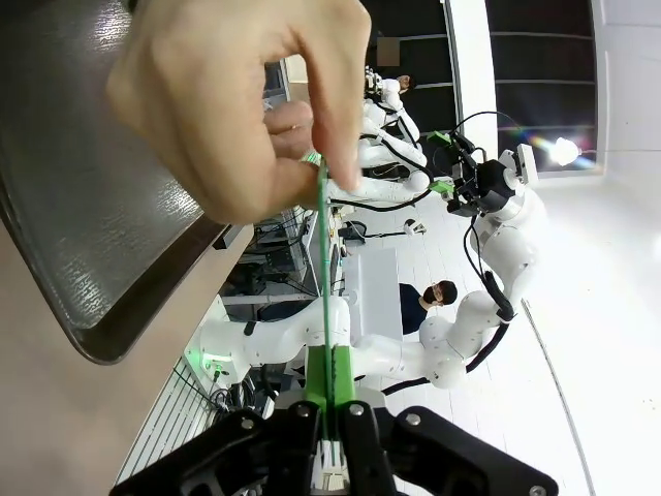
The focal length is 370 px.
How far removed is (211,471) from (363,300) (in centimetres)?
214.5

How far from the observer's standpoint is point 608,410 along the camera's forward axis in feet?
6.592

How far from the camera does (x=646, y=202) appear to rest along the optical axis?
3.500 m

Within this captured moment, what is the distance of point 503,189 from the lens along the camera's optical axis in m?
0.593

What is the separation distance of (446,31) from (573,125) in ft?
7.169

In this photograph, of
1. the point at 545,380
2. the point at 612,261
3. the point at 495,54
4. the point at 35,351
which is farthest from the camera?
the point at 495,54

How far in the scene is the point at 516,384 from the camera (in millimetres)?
2482

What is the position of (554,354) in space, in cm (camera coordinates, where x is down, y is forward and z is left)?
(82.3, 256.8, -180.1)

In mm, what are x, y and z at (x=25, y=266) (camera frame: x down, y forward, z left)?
(15, 331, 358)

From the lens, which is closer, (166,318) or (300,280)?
(166,318)

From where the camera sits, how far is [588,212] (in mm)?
3749

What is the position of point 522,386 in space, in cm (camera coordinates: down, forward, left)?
(101.6, 245.4, -144.8)

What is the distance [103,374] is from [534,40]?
208.55 inches

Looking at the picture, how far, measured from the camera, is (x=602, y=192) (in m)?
3.955

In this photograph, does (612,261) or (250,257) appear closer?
(250,257)

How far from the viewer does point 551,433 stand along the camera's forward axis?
81.87 inches

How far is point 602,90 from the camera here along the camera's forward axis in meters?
3.808

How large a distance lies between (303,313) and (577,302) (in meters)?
3.037

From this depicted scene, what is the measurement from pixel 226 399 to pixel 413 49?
4556 millimetres

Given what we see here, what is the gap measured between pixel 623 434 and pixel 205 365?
2.741 meters

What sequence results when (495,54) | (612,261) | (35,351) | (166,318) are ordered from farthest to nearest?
(495,54) → (612,261) → (166,318) → (35,351)

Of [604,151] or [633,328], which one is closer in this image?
[633,328]

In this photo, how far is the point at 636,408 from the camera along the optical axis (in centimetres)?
190.8
